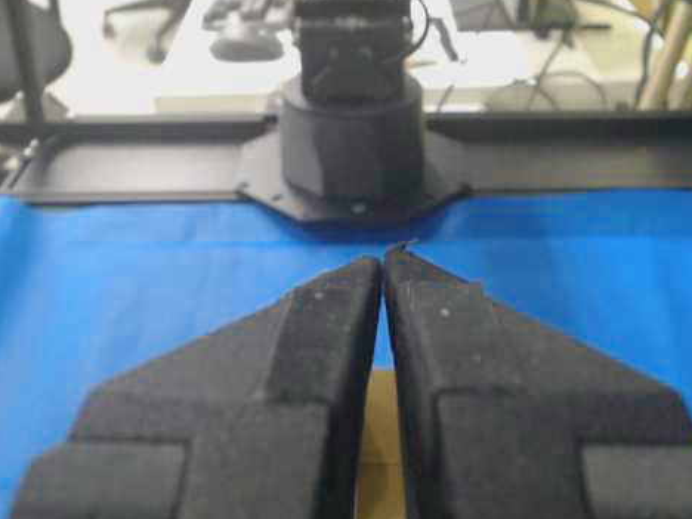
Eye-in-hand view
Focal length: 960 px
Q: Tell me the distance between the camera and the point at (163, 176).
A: Roughly 72.4 cm.
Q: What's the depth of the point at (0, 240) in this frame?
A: Roughly 63.1 cm.
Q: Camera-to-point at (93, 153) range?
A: Roughly 76.4 cm.
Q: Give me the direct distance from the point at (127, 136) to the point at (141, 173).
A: Roughly 7.0 cm.
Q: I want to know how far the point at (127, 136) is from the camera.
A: Roughly 78.6 cm.
